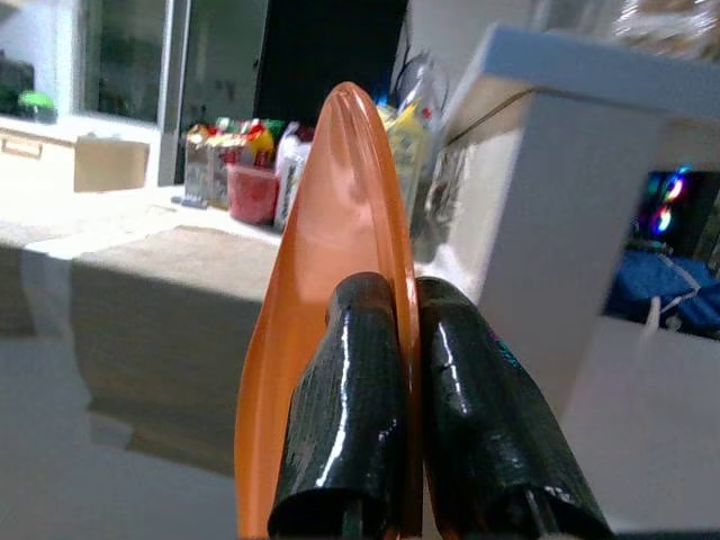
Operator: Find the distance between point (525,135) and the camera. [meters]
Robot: 0.320 meters
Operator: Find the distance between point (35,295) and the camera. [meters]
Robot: 0.407 meters
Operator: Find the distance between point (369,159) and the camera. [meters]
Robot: 0.102 meters
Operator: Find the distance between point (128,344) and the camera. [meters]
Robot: 0.408 meters
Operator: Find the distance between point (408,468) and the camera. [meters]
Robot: 0.063 meters
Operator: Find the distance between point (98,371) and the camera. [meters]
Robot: 0.422 meters
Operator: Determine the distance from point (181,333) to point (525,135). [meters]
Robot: 0.319 meters
